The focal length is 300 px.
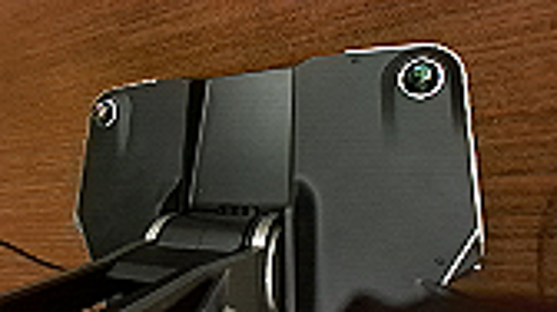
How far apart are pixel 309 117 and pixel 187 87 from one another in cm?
22.7

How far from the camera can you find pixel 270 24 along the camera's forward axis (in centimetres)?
70.6

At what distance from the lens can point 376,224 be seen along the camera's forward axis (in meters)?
0.39

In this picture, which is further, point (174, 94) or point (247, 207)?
point (174, 94)

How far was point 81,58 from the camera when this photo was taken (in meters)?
0.86

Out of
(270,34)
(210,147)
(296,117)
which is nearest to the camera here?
(296,117)

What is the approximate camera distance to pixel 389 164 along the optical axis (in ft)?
1.28

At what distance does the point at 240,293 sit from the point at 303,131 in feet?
0.75

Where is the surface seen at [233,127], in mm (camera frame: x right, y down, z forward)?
(-74, -47, 506)

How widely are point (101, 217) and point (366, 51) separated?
0.52 m

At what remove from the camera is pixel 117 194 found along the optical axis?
0.53m

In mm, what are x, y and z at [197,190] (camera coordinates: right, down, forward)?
(-133, 58, 495)

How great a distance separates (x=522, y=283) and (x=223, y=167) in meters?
0.53

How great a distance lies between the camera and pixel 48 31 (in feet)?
3.03

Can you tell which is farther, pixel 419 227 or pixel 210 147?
pixel 210 147

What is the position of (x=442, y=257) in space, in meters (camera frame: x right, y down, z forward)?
(0.206, 0.127, 0.375)

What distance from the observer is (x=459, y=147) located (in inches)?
14.51

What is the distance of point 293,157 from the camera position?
1.406 ft

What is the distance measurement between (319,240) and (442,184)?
0.556 ft

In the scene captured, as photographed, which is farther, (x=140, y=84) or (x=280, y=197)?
(x=140, y=84)

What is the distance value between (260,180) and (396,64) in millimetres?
252

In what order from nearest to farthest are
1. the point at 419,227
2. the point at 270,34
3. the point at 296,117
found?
the point at 419,227, the point at 296,117, the point at 270,34

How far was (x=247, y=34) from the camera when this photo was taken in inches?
28.13
